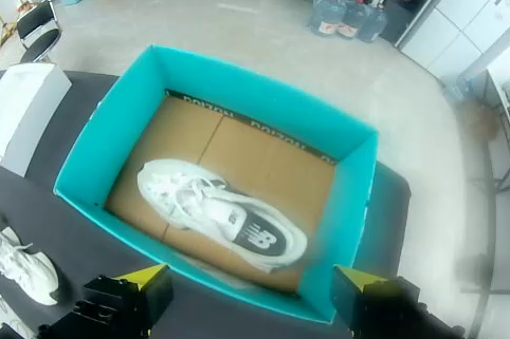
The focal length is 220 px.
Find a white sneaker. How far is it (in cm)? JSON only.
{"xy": [194, 200], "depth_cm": 30.7}
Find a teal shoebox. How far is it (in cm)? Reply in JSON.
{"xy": [253, 95], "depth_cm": 34.9}
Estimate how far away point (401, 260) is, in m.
1.180
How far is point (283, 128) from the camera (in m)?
0.403
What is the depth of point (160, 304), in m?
0.090
